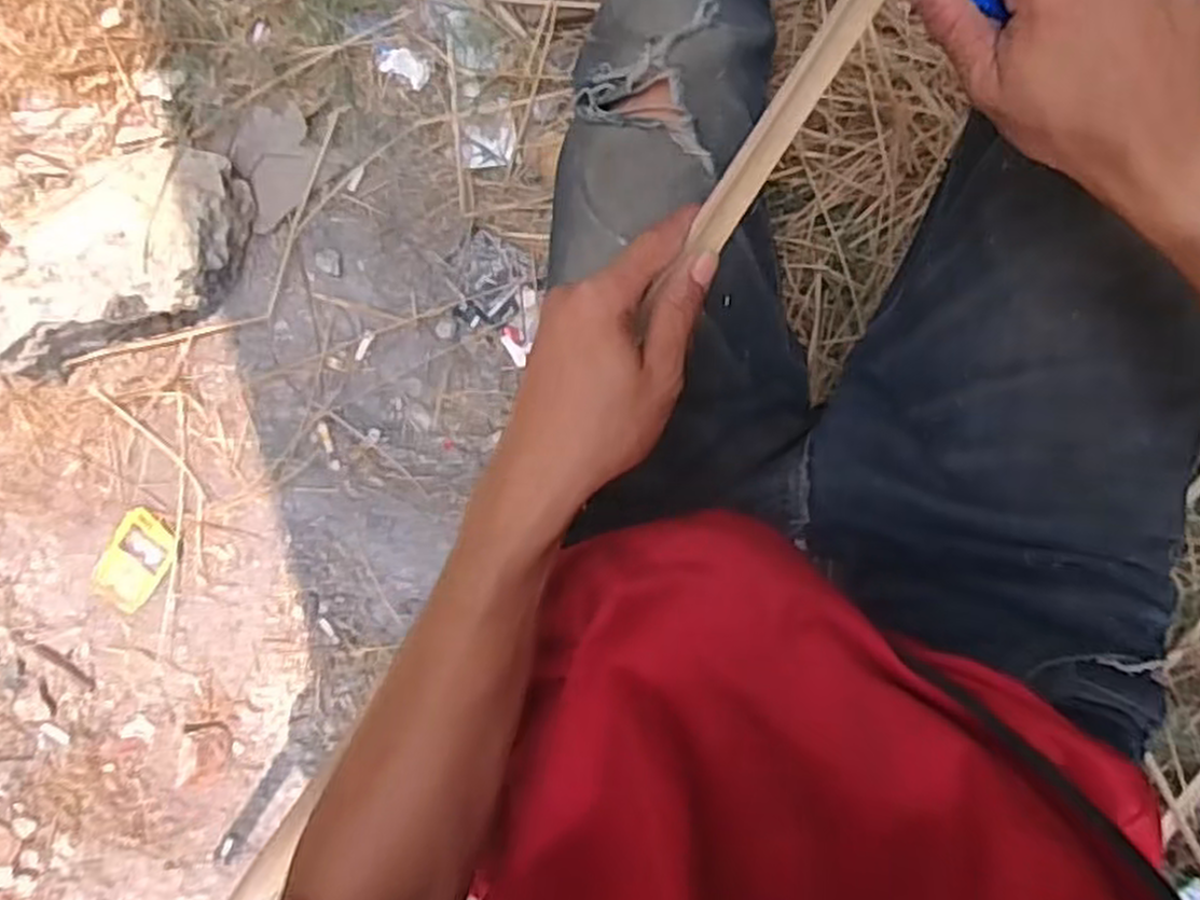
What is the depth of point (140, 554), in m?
0.900
